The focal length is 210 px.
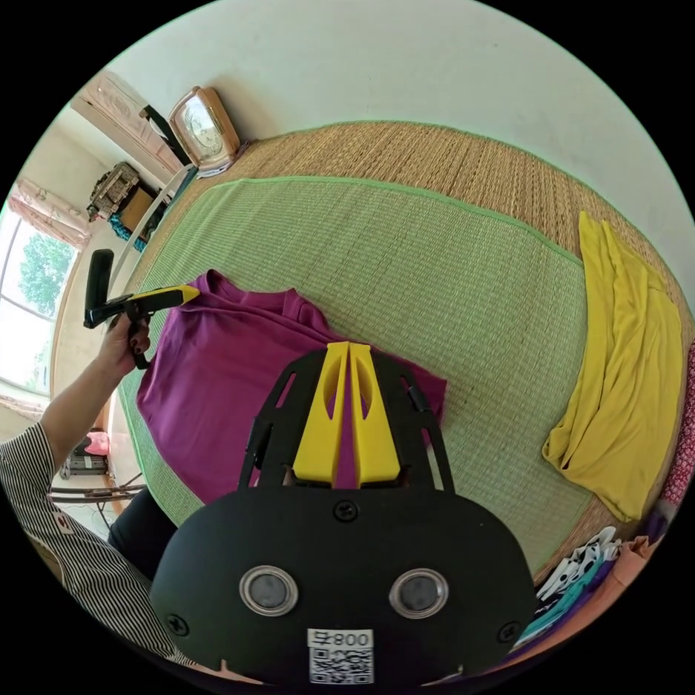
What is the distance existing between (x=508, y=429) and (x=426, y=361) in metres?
0.120

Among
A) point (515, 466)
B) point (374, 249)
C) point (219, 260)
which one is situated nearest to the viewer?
point (515, 466)

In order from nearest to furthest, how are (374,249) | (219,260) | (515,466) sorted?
(515,466) < (374,249) < (219,260)

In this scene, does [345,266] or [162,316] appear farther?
[162,316]

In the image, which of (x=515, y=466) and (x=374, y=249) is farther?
(x=374, y=249)

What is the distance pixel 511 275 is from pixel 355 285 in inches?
8.00

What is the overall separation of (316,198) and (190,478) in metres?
0.558

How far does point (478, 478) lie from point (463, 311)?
0.608 ft

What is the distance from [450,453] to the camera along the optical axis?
0.596 ft

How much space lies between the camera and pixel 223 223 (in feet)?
1.346

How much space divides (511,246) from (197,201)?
3.100 feet

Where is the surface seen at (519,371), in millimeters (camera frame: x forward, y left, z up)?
(179, -187, -26)

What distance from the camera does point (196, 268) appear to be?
402 millimetres

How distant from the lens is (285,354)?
10.41 inches

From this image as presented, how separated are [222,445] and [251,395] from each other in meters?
0.099

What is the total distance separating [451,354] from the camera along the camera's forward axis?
8.19 inches

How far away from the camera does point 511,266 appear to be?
0.664 ft

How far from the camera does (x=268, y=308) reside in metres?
0.285

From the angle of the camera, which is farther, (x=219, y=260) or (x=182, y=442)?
(x=219, y=260)

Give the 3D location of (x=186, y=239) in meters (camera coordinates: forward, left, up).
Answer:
(0.472, 0.497, 0.337)

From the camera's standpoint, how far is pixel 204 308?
32.6 centimetres

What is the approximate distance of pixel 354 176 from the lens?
314 millimetres

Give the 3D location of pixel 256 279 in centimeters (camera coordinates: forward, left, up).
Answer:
(32.4, 15.6, 11.7)
